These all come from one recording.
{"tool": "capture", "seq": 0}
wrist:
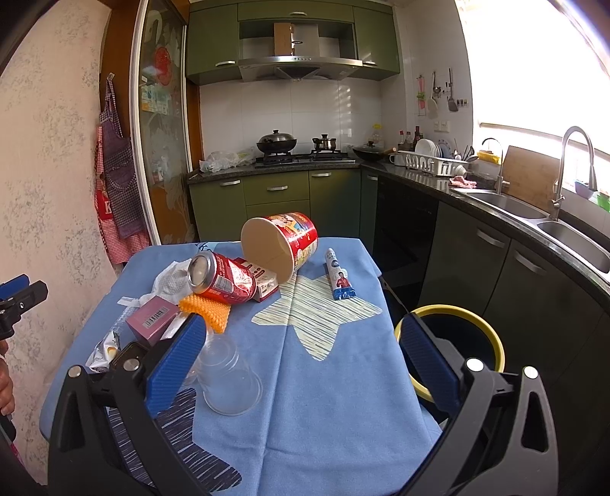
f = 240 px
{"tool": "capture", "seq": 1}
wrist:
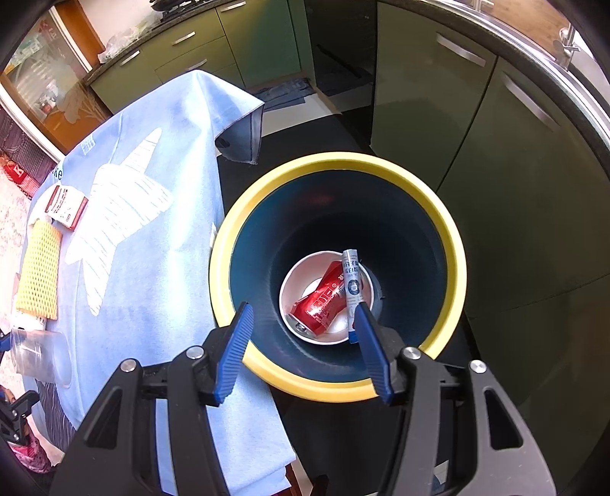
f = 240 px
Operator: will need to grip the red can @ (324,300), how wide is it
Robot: 4.8 centimeters.
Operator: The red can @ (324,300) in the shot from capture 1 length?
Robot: 8.0 centimeters.
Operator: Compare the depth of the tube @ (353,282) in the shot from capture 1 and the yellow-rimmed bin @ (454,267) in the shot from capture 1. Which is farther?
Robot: The tube.
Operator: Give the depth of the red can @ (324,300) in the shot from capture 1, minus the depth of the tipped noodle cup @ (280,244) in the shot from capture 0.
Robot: -9.4 centimeters.
